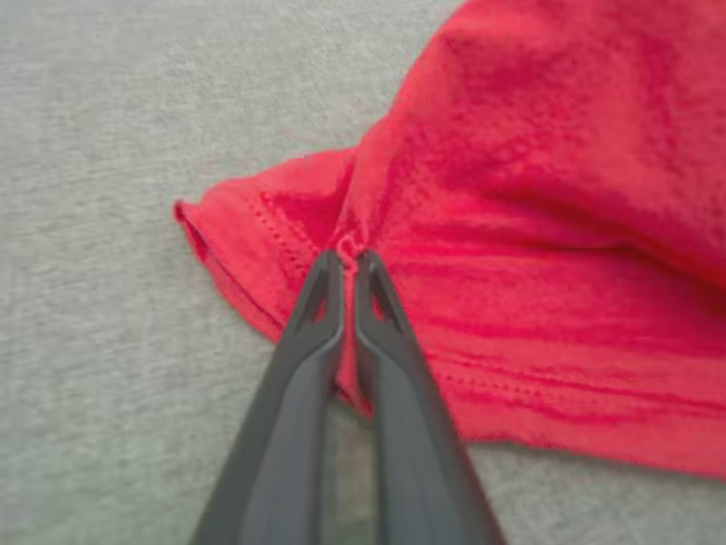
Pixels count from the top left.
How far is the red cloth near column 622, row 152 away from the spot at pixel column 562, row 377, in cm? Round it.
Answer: About 5 centimeters
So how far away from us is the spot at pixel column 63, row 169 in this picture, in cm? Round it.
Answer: About 12 centimeters
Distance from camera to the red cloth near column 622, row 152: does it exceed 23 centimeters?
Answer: No
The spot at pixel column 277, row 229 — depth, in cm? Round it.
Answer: About 11 centimeters
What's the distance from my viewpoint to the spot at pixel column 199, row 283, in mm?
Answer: About 104 millimeters
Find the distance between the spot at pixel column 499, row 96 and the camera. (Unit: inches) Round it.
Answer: About 4 inches
